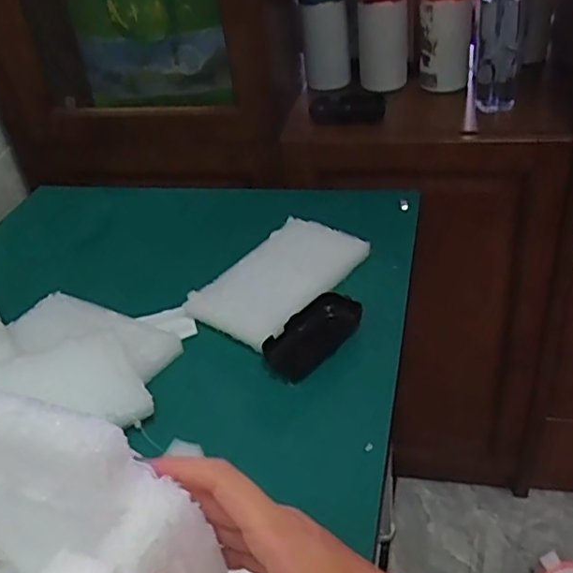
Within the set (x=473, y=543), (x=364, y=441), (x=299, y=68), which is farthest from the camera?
(x=473, y=543)

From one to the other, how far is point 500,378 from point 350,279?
61.4cm

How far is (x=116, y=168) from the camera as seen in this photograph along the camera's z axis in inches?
41.72

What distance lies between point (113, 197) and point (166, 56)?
0.828 ft

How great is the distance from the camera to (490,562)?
1.190m

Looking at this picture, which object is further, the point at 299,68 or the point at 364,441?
the point at 299,68

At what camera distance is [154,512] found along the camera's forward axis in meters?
0.272

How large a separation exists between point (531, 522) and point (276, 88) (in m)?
0.988

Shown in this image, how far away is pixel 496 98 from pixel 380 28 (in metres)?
0.252

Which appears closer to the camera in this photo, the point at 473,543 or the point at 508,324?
the point at 508,324

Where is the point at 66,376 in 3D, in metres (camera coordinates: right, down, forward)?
(-0.198, 0.081, 0.567)

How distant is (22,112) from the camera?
101.8cm

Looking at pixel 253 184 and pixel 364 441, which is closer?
pixel 364 441

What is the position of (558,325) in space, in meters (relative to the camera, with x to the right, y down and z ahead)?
(0.443, 0.063, 1.003)

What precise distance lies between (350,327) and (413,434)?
73.9cm

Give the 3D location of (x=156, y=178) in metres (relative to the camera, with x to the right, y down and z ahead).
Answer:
(-0.221, -0.184, 1.057)

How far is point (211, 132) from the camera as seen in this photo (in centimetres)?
94.1

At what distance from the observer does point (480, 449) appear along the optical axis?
126.6 cm

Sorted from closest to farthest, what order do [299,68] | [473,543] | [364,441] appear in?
[364,441] → [299,68] → [473,543]

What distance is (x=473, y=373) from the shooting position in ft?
3.889

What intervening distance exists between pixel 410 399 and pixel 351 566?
982 millimetres

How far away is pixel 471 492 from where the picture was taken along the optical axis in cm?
132.7

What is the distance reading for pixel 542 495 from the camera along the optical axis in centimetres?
130.0
